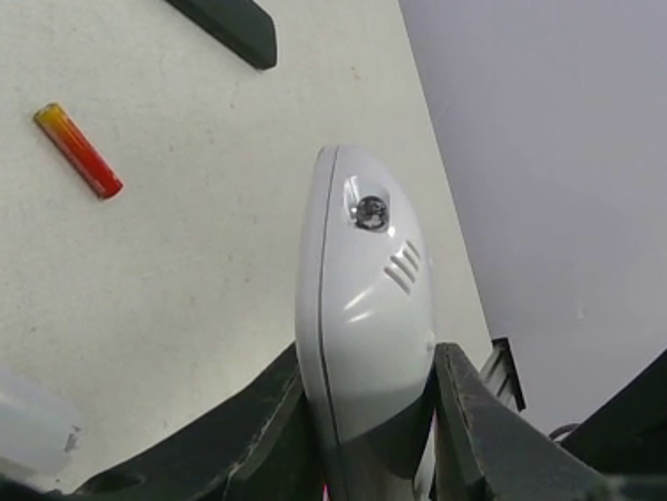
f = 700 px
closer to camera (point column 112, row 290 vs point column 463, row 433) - Point column 463, row 433
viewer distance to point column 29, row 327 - 26.3 centimeters
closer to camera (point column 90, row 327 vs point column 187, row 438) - Point column 187, row 438
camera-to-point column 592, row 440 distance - 16.2 centimeters
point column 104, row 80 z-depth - 32.8 centimeters
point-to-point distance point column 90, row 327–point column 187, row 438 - 21.1 centimeters
